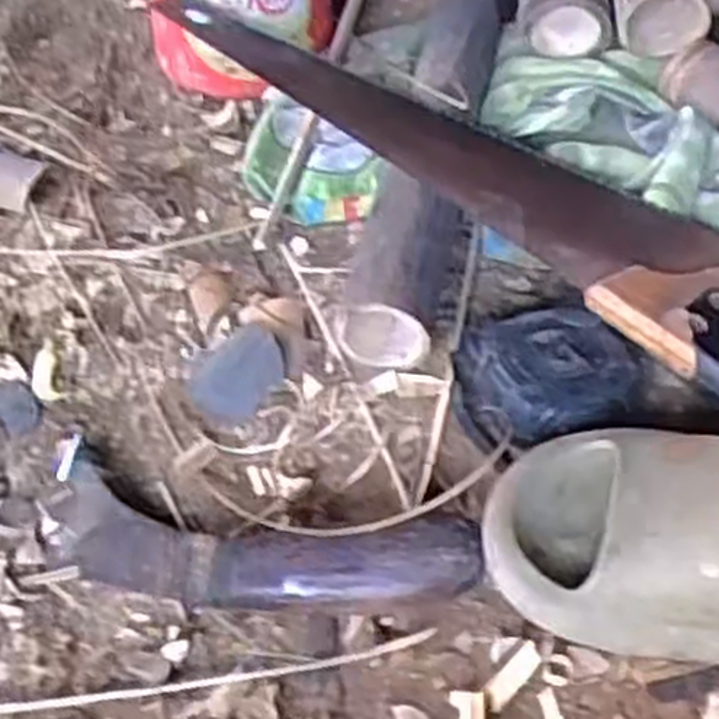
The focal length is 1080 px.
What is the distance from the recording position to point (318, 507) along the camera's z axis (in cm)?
55.6

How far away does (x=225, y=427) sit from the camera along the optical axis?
58.7cm

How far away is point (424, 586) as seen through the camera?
0.490 metres

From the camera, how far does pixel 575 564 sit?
50.0 centimetres

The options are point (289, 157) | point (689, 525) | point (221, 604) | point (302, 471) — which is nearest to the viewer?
point (689, 525)

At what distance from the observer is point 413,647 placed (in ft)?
1.641

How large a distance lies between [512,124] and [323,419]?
9.68 inches

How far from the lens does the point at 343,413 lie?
58.4 centimetres

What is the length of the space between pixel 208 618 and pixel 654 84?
0.447 meters

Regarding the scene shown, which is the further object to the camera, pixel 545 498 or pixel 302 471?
pixel 302 471

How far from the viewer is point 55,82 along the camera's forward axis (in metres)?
0.773

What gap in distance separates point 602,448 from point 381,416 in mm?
124

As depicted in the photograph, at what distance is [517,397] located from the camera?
540mm

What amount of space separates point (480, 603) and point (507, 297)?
0.198m

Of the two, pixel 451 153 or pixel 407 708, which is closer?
pixel 407 708

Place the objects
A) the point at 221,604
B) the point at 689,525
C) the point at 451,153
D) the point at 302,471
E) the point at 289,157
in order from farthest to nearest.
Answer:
the point at 289,157, the point at 451,153, the point at 302,471, the point at 221,604, the point at 689,525

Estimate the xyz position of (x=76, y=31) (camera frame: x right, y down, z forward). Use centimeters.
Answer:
(-21.4, -24.8, 82.0)

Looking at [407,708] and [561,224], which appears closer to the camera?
[407,708]

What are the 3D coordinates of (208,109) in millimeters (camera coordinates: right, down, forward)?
(-105, -174, 755)

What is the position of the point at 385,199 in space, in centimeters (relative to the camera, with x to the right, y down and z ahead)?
(1.5, -9.1, 61.4)

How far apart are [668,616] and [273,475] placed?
21.0 centimetres

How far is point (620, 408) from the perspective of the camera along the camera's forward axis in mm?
540

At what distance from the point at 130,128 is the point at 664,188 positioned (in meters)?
0.358
